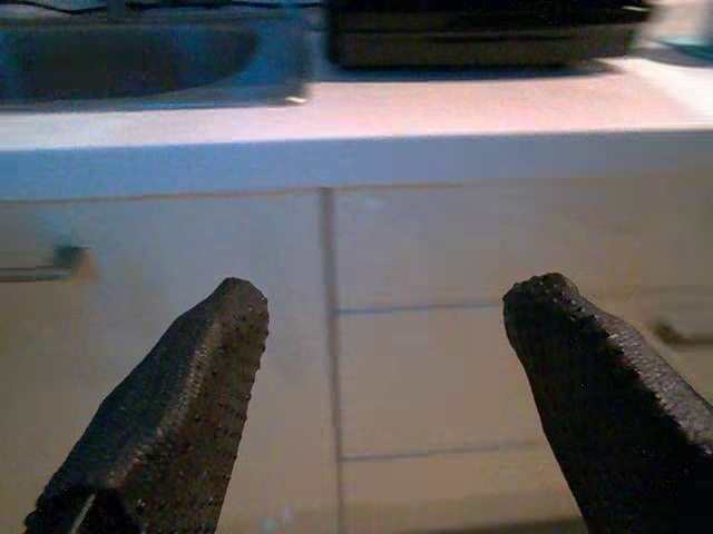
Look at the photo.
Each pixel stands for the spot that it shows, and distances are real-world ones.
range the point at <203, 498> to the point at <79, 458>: 0.019 m.
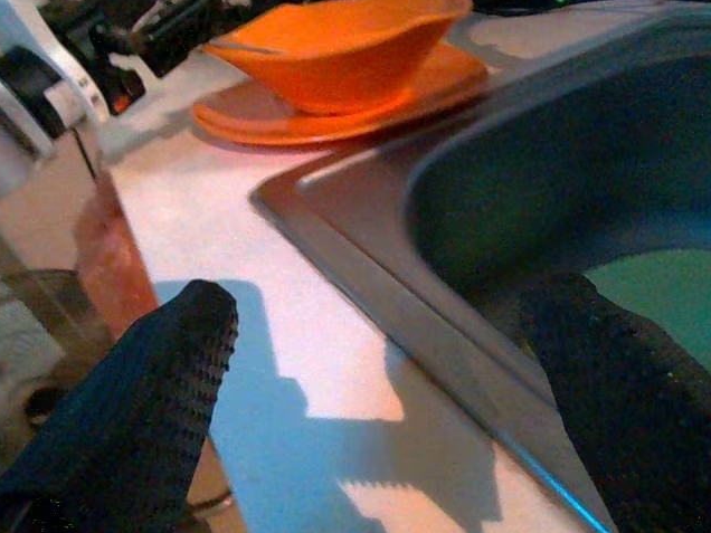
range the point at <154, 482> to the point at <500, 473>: 0.087 m.
